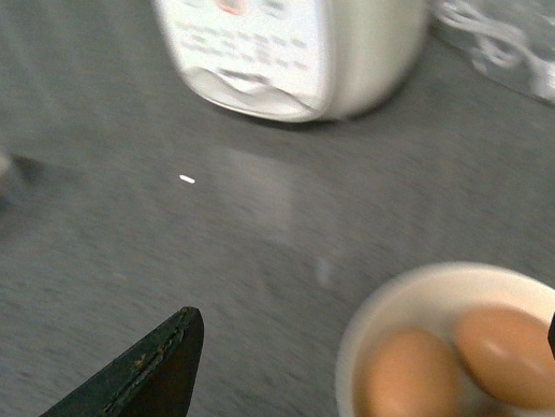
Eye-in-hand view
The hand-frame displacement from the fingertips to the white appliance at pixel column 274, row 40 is 5.2 centimetres to the left, 3.0 centimetres up and 26.0 centimetres forward.
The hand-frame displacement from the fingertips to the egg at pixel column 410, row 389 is 2.5 centimetres to the right, 8.5 centimetres down and 4.8 centimetres forward.
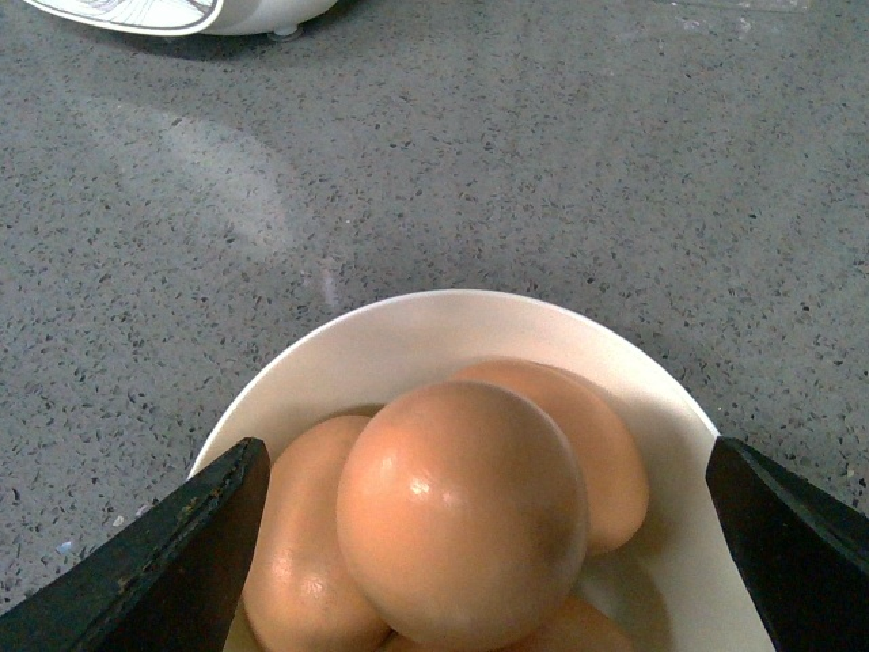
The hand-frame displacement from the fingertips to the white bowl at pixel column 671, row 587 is 4.3 centimetres to the right, 3.7 centimetres down and 0.2 centimetres back.
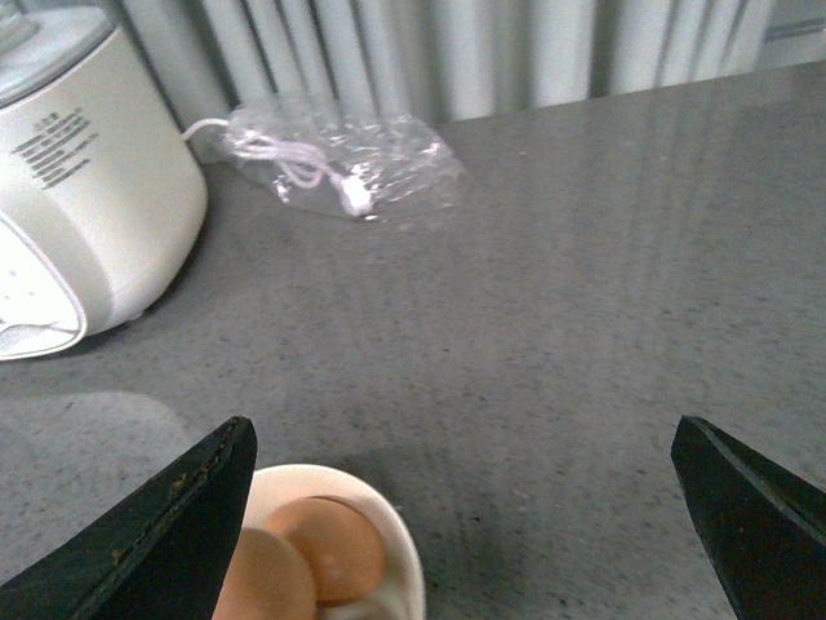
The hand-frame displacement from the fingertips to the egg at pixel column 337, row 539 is 3.9 centimetres to the left, 11.0 centimetres down and 5.7 centimetres forward.
